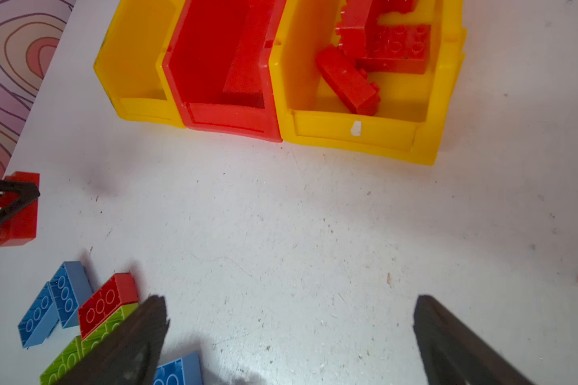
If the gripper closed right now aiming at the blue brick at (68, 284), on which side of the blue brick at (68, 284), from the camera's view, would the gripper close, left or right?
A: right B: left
A
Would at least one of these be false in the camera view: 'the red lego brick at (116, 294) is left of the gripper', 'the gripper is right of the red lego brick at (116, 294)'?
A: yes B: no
B
